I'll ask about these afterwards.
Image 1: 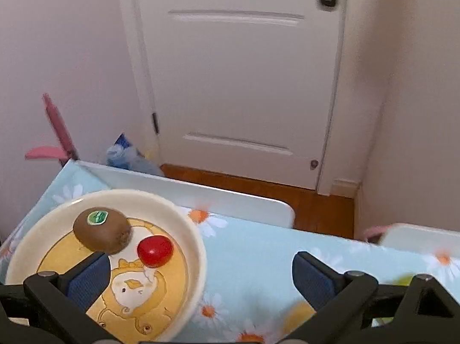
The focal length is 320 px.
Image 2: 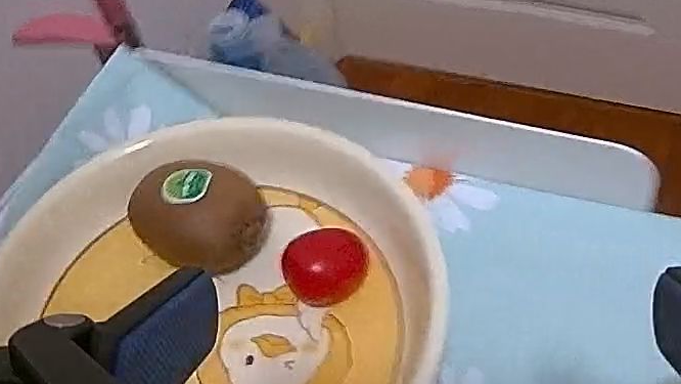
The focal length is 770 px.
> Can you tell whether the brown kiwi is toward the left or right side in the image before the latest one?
left
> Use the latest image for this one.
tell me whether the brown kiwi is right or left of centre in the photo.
left
